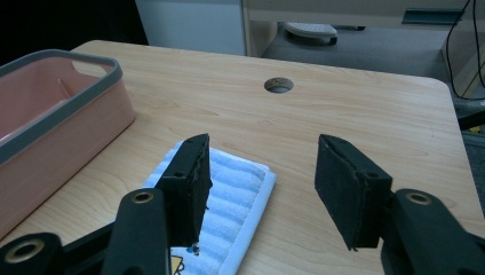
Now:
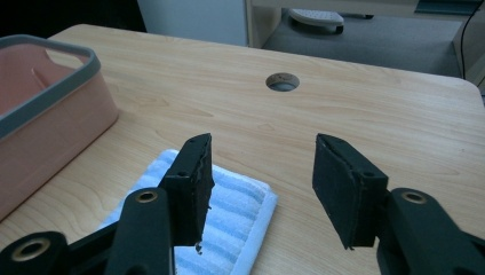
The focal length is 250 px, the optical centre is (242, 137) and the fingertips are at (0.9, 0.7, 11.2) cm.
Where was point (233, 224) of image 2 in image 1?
[239, 195]
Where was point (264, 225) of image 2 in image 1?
[265, 197]
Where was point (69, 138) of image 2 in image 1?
[96, 134]
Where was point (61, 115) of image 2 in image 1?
[91, 114]
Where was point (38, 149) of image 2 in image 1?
[73, 142]
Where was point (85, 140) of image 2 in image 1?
[108, 137]
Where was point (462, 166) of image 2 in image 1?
[431, 148]
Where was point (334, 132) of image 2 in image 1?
[324, 125]
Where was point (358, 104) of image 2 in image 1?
[345, 102]
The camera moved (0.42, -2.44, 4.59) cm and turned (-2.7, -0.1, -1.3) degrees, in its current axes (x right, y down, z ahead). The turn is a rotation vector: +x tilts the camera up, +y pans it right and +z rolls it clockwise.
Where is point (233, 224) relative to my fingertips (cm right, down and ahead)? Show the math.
Same point in image 1: (239, 195)
Lens distortion: small
With the camera's turn undone = (239, 195) rotated by (2.7, 0.1, 1.3) degrees = (238, 183)
Disparity in y = 183 − 224 = -41 px
Pixels from centre = 183 − 137 = 46 px
Depth = (focal length × move down − pixels from centre × move ahead) ÷ disparity = (250 × (-2.44) − 46 × 4.59) ÷ (-41) = (-610 − 211.14) ÷ (-41) = -821.14 ÷ (-41) = 20.0 cm
Right of the camera = (x − centre x) × depth ÷ focal length = (233 − 242) × 20.0 ÷ 250 = -0.7 cm
Down from the camera = (y − centre y) × depth ÷ focal length = (224 − 137) × 20.0 ÷ 250 = 7.0 cm
Offset = (right, down, depth) − fingertips = (-0.7, 7.0, 20.0) − (0.9, 0.7, 11.2) = (-1.6, 6.3, 8.8) cm
Between the fingers? no
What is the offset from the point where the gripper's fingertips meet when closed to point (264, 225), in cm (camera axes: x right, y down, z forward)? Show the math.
Same point in image 1: (265, 197)
Lens distortion: small
With the camera's turn undone = (265, 197) rotated by (2.7, 0.1, 1.3) degrees = (264, 185)
Disparity in y = 185 − 225 = -40 px
Pixels from centre = 185 − 137 = 48 px
Depth = (focal length × move down − pixels from centre × move ahead) ÷ disparity = (250 × (-2.44) − 48 × 4.59) ÷ (-40) = (-610 − 220.32) ÷ (-40) = -830.32 ÷ (-40) = 20.8 cm
Right of the camera = (x − centre x) × depth ÷ focal length = (264 − 242) × 20.8 ÷ 250 = 1.8 cm
Down from the camera = (y − centre y) × depth ÷ focal length = (225 − 137) × 20.8 ÷ 250 = 7.3 cm
Offset = (right, down, depth) − fingertips = (1.8, 7.3, 20.8) − (0.9, 0.7, 11.2) = (0.9, 6.6, 9.6) cm
Between the fingers? no
